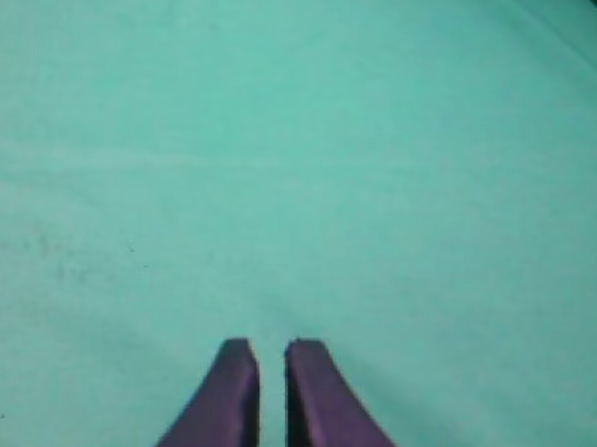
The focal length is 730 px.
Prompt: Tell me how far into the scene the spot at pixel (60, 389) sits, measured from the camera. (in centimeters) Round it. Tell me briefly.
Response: Roughly 28 centimetres from the viewpoint.

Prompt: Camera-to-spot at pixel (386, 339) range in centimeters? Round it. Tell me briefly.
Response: 30 centimetres or so.

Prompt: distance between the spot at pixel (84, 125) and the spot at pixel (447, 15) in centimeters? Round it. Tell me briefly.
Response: Around 28 centimetres.

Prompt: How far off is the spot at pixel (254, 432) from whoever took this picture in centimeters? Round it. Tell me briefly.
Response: Maybe 10 centimetres.

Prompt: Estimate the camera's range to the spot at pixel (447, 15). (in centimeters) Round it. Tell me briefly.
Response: Somewhere near 53 centimetres.

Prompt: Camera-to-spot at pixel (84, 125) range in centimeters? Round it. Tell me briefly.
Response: 41 centimetres or so.

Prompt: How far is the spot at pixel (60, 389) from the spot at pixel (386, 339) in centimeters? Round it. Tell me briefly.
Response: It comes to 13 centimetres.

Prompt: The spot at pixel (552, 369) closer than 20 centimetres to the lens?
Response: no

